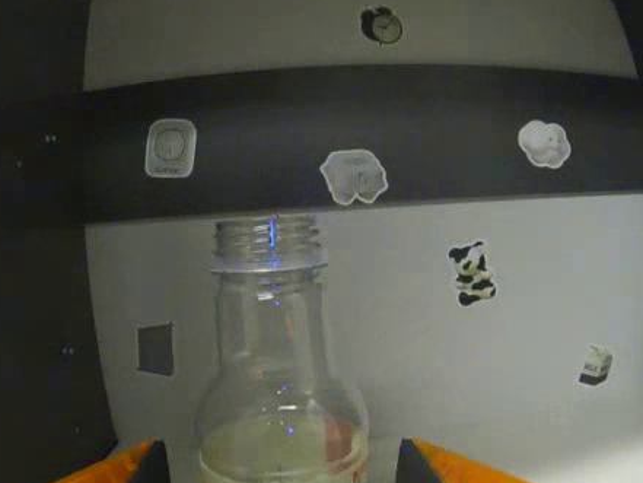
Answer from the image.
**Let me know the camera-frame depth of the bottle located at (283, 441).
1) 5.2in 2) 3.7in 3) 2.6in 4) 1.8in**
1

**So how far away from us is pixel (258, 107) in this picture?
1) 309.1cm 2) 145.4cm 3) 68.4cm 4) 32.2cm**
4

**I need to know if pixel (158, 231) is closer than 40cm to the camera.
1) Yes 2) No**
1

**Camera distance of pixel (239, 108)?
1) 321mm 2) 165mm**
1

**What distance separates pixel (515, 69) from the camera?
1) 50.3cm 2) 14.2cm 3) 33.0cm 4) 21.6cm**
3

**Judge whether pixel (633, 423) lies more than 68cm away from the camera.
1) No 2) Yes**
1

